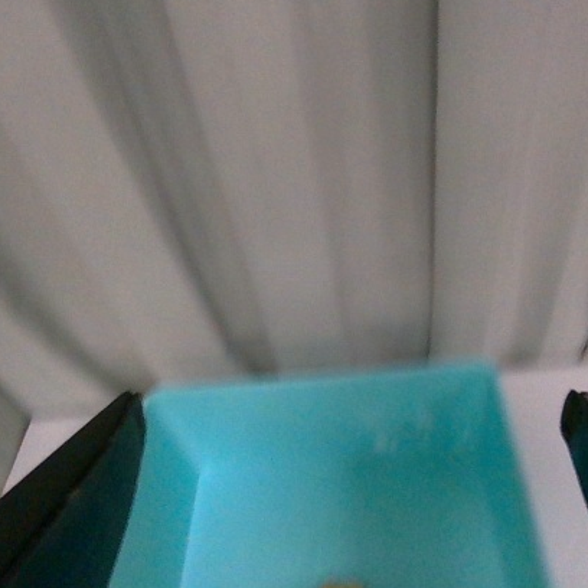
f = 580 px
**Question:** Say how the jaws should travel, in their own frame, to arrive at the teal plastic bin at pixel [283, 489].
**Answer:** left: 1.6 cm; down: 26.5 cm; forward: 19.9 cm

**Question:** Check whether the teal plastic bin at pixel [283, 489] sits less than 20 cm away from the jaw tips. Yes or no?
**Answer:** no

